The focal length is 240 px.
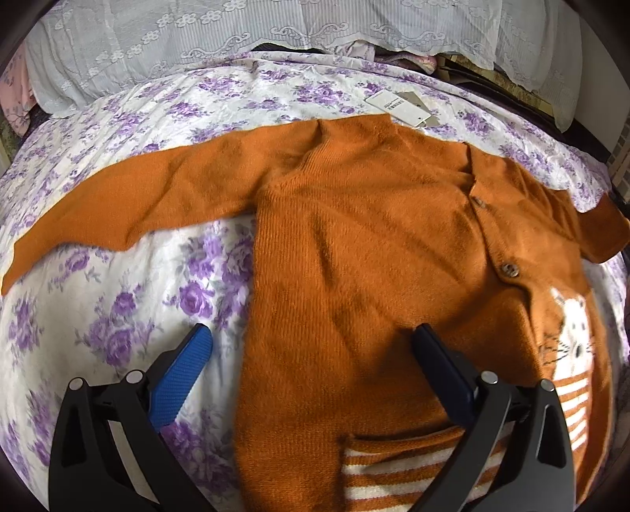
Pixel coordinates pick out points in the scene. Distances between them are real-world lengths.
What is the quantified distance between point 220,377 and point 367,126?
0.240 metres

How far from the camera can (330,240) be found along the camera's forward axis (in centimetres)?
12.6

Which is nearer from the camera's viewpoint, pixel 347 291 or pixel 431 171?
pixel 347 291

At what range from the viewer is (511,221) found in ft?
0.460

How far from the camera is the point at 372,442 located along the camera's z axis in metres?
0.073

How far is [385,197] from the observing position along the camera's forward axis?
0.474ft

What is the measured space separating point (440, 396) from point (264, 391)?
7.1 cm

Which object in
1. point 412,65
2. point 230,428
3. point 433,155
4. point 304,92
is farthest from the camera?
point 412,65

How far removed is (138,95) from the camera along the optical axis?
0.288m

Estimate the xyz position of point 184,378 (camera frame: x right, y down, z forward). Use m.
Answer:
(-0.050, 0.047, 0.077)

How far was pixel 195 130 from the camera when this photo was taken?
0.710ft

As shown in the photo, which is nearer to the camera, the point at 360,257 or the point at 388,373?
the point at 388,373

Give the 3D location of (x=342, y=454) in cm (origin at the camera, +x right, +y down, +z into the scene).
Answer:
(1.3, 7.8, 7.3)

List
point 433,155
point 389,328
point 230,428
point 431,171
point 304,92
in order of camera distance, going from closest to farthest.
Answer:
1. point 230,428
2. point 389,328
3. point 431,171
4. point 433,155
5. point 304,92

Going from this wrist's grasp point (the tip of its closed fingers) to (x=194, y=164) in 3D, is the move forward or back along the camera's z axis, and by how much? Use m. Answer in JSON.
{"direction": "forward", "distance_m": 0.038}

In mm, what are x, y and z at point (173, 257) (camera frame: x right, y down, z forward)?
(-82, 0, 128)

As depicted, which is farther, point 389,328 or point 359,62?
point 359,62

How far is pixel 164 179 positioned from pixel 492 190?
28.8 cm

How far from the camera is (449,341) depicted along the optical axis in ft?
0.331

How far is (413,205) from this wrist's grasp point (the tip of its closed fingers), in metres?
0.096

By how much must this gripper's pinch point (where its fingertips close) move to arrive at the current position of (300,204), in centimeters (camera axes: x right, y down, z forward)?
(-0.6, -6.5, 0.4)

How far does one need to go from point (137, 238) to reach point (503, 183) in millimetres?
327

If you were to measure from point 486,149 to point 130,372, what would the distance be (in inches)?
16.54

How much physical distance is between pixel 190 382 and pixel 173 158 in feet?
0.609

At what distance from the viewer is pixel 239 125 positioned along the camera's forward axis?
22.9 centimetres

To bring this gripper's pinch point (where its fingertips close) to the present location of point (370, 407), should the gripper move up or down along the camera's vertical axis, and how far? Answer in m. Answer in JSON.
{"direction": "down", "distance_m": 0.026}

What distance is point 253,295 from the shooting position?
11.5 cm
